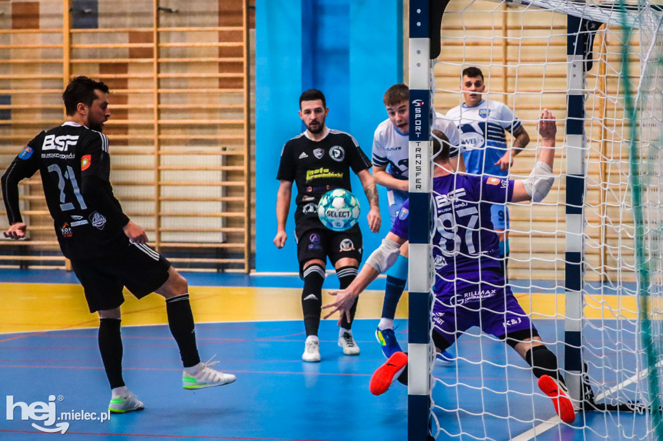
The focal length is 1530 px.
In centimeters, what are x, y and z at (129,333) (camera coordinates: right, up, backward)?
(-154, -86, -1171)

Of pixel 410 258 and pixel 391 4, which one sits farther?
pixel 391 4

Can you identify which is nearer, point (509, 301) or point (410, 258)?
point (410, 258)

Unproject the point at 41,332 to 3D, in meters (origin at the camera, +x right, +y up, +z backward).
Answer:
(-2.23, -0.86, -11.80)

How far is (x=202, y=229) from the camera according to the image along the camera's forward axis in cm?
1983

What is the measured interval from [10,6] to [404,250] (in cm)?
1285

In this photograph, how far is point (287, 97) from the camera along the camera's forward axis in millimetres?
18812

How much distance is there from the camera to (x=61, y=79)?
20.8m

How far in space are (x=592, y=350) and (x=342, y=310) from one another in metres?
4.00

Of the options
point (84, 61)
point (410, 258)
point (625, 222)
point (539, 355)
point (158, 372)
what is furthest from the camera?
point (84, 61)

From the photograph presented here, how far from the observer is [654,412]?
603 centimetres

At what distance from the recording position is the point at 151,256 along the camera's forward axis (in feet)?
24.6

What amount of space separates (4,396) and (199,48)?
12648 mm

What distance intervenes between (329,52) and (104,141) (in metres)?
11.5

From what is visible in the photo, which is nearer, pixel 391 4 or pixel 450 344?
pixel 450 344

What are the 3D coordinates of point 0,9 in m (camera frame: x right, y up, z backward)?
(-4.57, 2.92, -21.22)

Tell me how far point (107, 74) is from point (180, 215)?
2204 mm

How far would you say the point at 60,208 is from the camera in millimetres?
7395

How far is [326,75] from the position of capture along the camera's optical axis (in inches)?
733

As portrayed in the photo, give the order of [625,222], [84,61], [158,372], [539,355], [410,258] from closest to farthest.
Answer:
[410,258] → [539,355] → [158,372] → [625,222] → [84,61]

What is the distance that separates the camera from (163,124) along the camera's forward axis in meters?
20.5

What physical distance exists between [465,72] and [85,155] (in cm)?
497

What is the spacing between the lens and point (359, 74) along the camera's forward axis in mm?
18406
